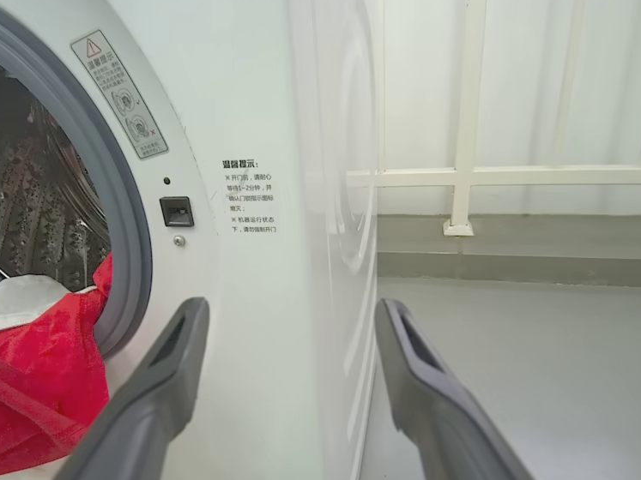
**Question:** Could you estimate how much farther the spot at pixel (85,381) is from the camera than the spot at pixel (297,261) (cm)? A rough figure will do.
**Answer:** 7 centimeters.

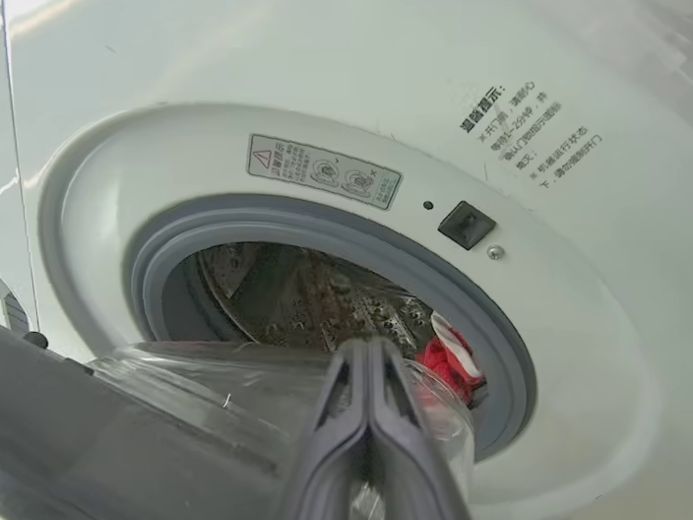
**Question:** Could you estimate how much farther the spot at pixel (75,171) is from the camera than the spot at pixel (623,13) (cm)? A rough figure will do.
**Answer:** 16 centimeters.

